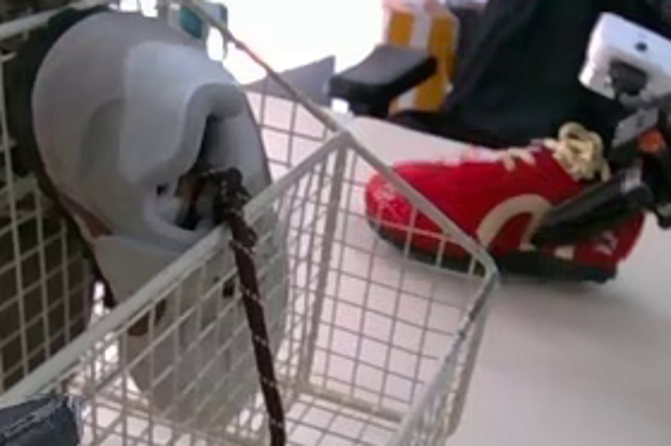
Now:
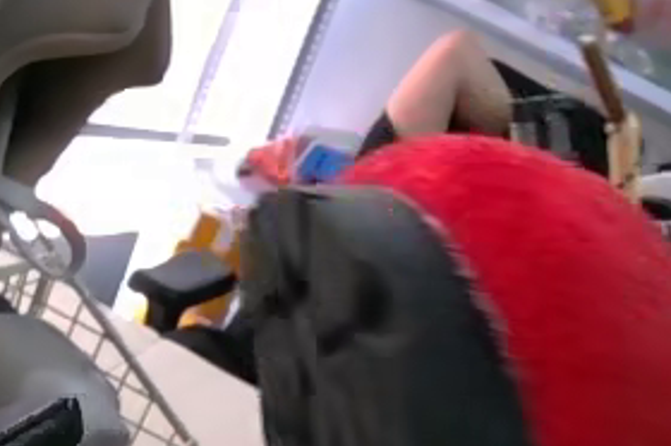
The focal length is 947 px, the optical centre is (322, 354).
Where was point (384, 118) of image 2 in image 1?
out of view
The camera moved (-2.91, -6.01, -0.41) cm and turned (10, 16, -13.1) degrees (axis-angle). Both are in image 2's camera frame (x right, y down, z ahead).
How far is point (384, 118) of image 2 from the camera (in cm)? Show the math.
Match in image 1: out of view, so can't triangulate
Depth: about 134.7 cm
